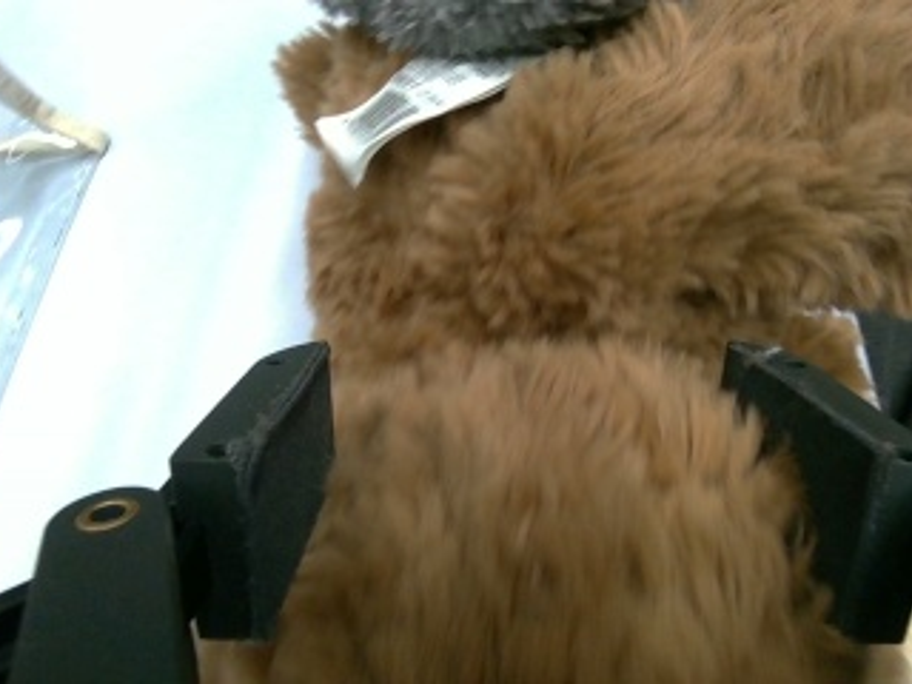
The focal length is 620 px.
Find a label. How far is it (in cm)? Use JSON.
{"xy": [434, 86], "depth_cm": 14.8}
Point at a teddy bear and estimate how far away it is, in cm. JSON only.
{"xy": [756, 163], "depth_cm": 12.4}
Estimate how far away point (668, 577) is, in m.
0.083
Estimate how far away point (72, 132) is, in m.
0.261
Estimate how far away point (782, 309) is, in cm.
12.8
